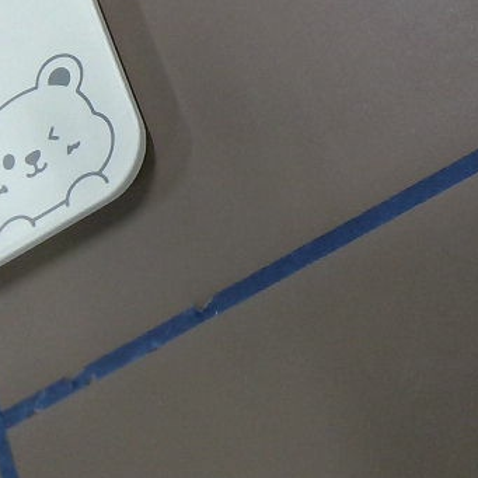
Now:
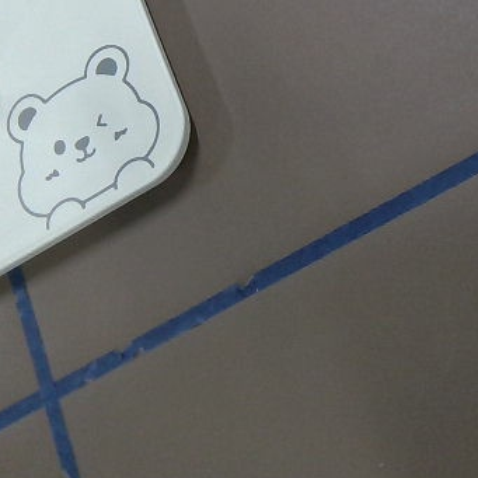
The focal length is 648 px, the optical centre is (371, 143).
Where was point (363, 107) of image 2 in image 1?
[329, 119]
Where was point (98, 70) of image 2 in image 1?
[51, 81]
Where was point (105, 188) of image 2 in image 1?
[56, 205]
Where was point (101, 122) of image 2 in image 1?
[53, 135]
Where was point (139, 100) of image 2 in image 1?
[93, 112]
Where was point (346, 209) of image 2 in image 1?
[311, 226]
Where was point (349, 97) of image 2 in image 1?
[314, 108]
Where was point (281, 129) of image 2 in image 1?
[242, 142]
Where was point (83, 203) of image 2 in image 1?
[33, 221]
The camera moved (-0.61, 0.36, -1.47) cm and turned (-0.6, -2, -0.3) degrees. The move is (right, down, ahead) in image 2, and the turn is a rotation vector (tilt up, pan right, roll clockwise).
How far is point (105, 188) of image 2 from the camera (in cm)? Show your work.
In image 1: (56, 205)
Lens distortion: small
Corrected for the turn = (56, 205) rotated by (0.6, 2, 0.3) degrees = (83, 196)
Disparity in x = 83 − 105 = -22 px
Pixels from centre = 83 − 371 = -288 px
Depth = (focal length × move right − pixels from centre × move ahead) / disparity = (648 × (-0.61) − (-288) × (-1.47)) / (-22) = (-395.28 − 423.36) / (-22) = -818.64 / (-22) = 37.2 cm
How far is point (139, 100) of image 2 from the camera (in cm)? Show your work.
In image 1: (93, 112)
Lens distortion: small
Corrected for the turn = (93, 112) rotated by (0.6, 2, 0.3) degrees = (119, 104)
Disparity in x = 119 − 139 = -20 px
Pixels from centre = 119 − 371 = -252 px
Depth = (focal length × move right − pixels from centre × move ahead) / disparity = (648 × (-0.61) − (-252) × (-1.47)) / (-20) = (-395.28 − 370.44) / (-20) = -765.72 / (-20) = 38.3 cm
